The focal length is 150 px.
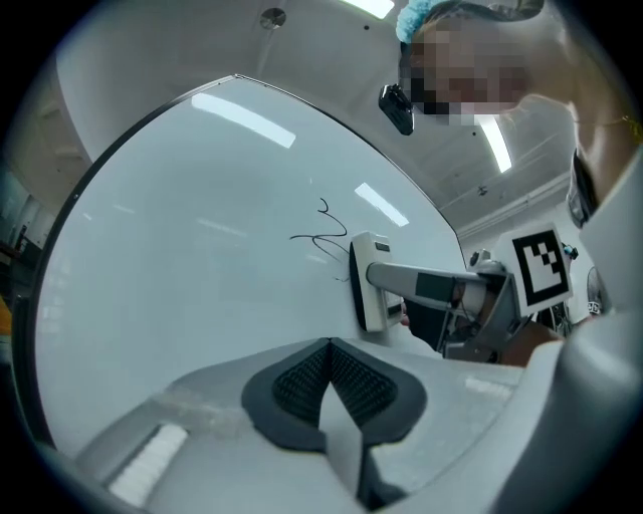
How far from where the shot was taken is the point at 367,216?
0.826 feet

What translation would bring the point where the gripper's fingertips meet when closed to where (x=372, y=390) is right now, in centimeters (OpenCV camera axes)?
(1.6, 1.1, -5.2)

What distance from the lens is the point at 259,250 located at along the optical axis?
5.51 inches

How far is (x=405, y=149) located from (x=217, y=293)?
7.044ft

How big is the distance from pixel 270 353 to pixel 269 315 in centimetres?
5.4

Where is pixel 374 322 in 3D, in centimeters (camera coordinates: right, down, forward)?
(5.4, 6.9, 15.1)

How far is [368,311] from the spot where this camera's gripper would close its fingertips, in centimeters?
6.2

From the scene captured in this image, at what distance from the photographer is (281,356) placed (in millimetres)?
73

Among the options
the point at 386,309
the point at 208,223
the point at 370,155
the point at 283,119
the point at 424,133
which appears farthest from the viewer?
the point at 424,133

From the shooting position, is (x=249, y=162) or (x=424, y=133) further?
(x=424, y=133)

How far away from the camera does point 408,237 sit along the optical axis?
315 millimetres

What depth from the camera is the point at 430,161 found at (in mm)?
1463

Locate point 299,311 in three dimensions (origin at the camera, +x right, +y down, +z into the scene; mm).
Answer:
(-23, 52, 142)

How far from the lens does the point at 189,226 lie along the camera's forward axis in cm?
11.0

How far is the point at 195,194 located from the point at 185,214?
0.025 m

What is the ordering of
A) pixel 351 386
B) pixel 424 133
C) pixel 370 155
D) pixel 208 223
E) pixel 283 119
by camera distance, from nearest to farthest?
pixel 351 386 → pixel 208 223 → pixel 283 119 → pixel 370 155 → pixel 424 133

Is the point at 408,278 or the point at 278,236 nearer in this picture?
the point at 408,278

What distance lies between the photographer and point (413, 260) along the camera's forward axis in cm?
29.4

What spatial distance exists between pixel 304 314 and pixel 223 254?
0.095 meters

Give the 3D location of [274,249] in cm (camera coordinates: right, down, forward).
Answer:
(-4.9, -0.9, 14.8)

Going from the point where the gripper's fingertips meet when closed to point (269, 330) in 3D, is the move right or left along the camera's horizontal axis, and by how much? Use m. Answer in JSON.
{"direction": "left", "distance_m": 0.055}

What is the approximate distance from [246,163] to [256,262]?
0.131 meters

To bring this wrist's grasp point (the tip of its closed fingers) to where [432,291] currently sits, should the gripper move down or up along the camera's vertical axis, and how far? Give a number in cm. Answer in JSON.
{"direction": "up", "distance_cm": 2.6}

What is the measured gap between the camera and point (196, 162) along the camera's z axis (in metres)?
0.126

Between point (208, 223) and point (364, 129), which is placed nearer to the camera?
point (208, 223)

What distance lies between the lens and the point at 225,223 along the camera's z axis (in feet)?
0.424
